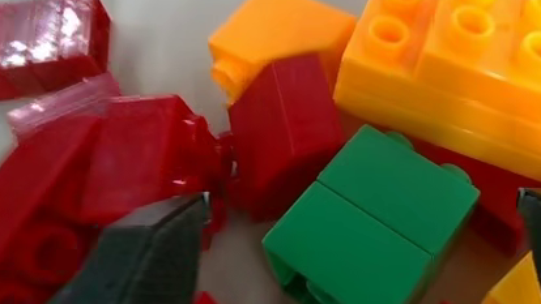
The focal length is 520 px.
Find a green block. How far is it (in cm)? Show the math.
Position in the image: (425, 201)
Endpoints: (344, 147), (462, 224)
Span in the image = sqrt((462 - 344)^2 + (224 - 147)^2) = 141 px
Actual span: about 3.0 cm
Distance = focal length * actual span / span in the image = 520 * 3.0 / 141 = 11.1 cm
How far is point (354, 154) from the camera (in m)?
0.112
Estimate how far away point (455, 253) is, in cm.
12.8
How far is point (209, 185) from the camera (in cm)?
12.1
